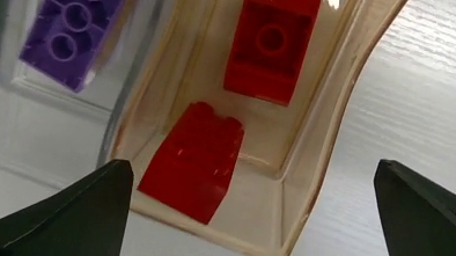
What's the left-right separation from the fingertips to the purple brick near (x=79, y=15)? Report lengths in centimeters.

7.8 cm to the left, roughly.

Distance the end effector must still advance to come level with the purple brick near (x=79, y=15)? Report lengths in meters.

Around 0.083 m forward.

